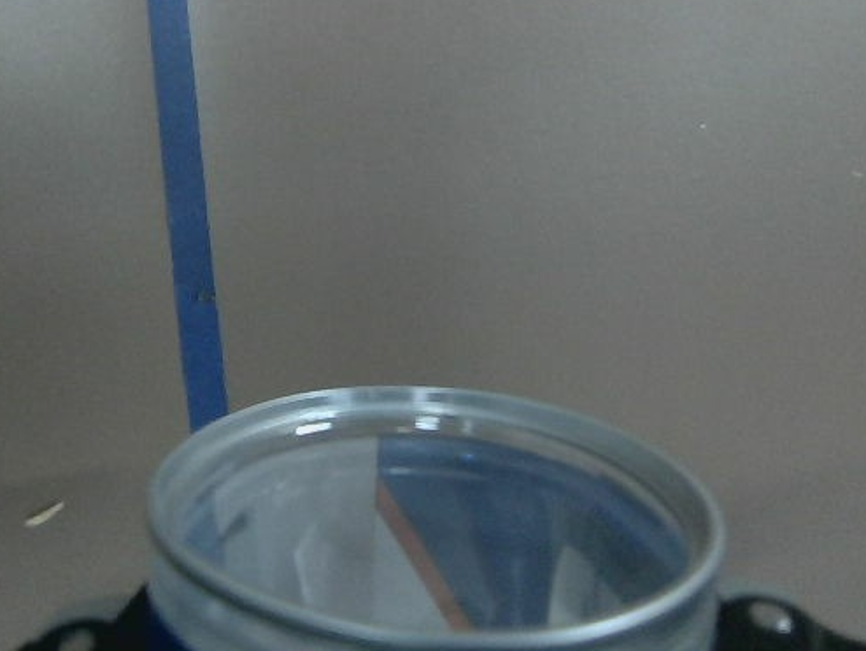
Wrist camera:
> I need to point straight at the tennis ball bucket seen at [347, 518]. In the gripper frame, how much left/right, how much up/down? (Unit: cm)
left 1.2 cm, down 2.1 cm
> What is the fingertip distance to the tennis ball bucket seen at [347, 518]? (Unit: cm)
5.3 cm
